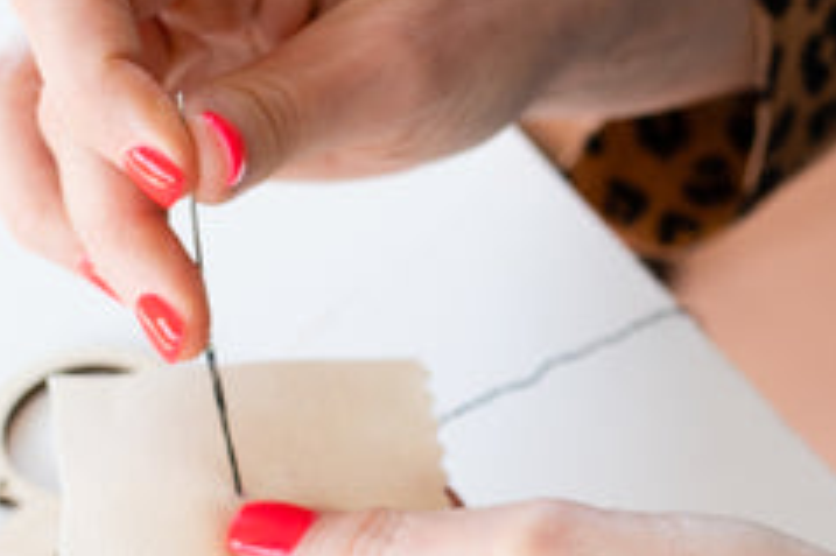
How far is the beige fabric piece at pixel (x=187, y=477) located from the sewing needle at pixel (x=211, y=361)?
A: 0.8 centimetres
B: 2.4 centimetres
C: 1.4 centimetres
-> B
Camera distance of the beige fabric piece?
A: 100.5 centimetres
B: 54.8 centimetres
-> B
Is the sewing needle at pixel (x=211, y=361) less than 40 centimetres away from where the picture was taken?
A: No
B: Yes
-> A
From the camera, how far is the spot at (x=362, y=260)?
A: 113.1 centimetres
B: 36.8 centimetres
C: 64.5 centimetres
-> C
